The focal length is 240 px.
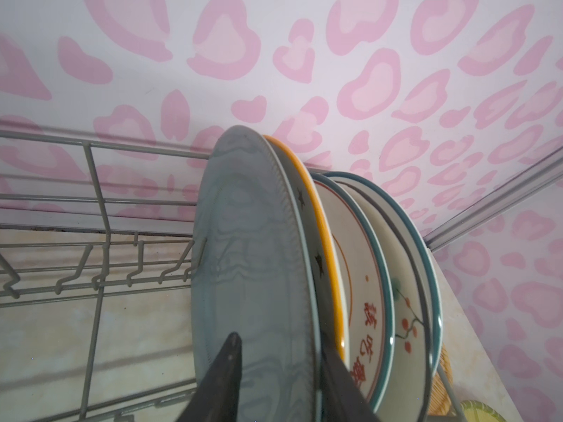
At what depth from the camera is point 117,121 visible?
0.234 metres

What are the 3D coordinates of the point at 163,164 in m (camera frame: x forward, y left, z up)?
(0.284, 0.144, 0.053)

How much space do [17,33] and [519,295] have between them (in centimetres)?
76.7

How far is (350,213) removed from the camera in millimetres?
161

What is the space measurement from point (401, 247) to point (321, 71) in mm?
180

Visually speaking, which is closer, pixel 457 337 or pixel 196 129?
pixel 196 129

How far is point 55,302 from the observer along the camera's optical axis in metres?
0.240

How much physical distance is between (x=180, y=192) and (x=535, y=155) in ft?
1.918

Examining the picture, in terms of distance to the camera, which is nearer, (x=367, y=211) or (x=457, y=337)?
(x=367, y=211)

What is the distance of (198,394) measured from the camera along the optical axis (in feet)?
0.208

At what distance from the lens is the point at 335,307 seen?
8.6 cm

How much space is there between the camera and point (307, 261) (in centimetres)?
9.1

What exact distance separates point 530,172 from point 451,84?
0.309 meters

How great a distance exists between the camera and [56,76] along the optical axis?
0.195 meters

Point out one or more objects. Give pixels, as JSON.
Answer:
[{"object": "glossy grey-blue round plate", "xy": [251, 256]}]

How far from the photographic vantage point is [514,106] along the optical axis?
0.320m

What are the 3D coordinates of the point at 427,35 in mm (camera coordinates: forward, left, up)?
(231, -140, 158)

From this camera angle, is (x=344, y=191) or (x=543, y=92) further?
(x=543, y=92)
